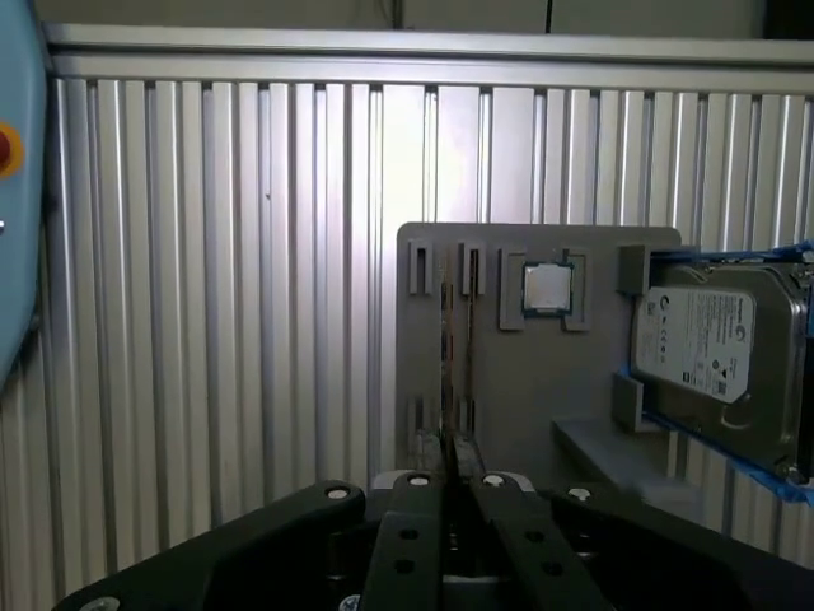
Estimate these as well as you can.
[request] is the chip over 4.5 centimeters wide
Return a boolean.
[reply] False
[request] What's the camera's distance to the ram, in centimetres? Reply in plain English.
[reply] The z-distance from the camera to the ram is 35.9 centimeters.
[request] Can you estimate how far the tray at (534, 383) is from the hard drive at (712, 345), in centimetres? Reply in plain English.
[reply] In the real scene, the hard drive and the tray are separated by 12.4 centimeters, point to point.
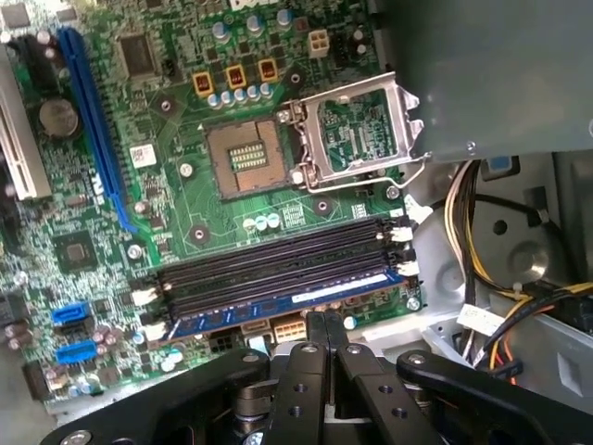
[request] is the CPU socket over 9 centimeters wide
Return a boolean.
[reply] False
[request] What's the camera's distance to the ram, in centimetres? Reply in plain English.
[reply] The z-distance from the camera to the ram is 19.9 centimeters.
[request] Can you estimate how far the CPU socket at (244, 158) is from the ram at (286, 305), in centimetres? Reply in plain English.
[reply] In the real scene, the ram and the CPU socket are separated by 8.7 centimeters, point to point.
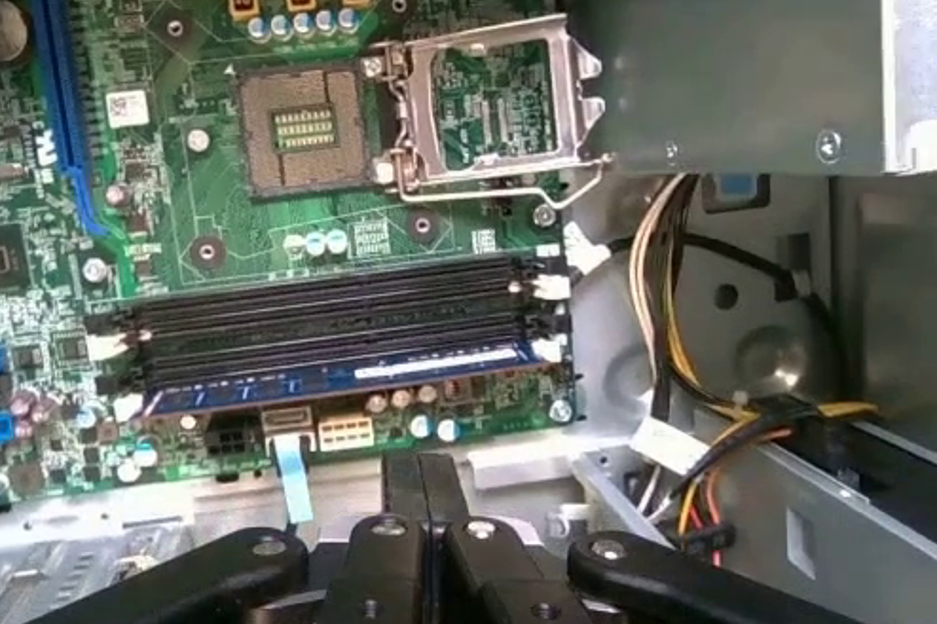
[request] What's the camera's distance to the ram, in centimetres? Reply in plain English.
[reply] The z-distance from the camera to the ram is 25.5 centimeters.
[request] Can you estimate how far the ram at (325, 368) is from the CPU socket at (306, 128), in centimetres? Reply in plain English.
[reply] In the real scene, the CPU socket and the ram are separated by 8.2 centimeters, point to point.
